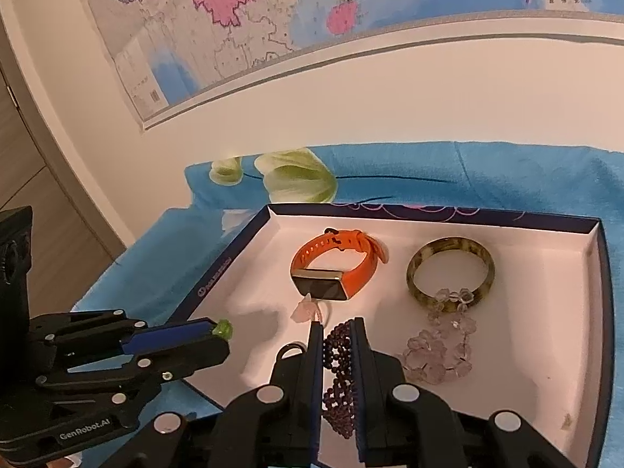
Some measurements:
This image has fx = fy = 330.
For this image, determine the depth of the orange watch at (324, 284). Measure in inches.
9
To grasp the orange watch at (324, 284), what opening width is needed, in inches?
3
